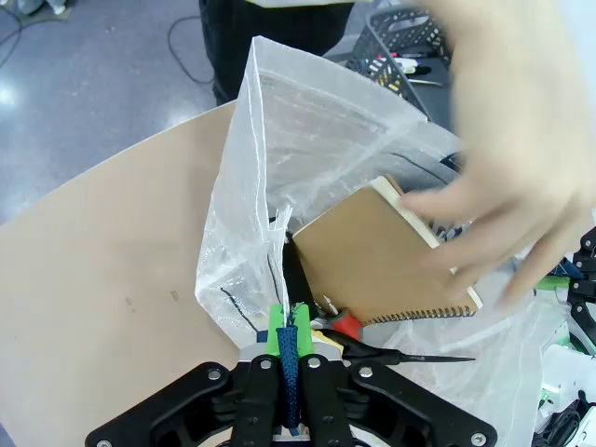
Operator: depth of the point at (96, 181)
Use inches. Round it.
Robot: 14 inches
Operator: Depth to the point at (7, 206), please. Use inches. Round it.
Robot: 43 inches
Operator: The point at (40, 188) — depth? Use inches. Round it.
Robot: 44 inches
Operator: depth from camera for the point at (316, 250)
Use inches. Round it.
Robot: 12 inches
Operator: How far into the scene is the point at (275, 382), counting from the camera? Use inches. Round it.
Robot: 4 inches
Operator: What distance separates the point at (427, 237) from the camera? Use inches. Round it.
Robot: 8 inches
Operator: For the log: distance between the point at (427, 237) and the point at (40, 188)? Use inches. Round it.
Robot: 59 inches
